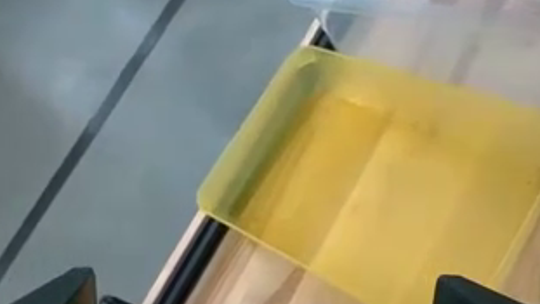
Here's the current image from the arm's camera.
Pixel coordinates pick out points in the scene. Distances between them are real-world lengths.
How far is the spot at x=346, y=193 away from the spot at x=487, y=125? Around 13.3 cm.
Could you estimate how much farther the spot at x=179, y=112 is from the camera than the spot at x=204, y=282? Around 134.2 cm.
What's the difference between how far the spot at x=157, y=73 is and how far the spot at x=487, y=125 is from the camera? Around 155.1 cm.
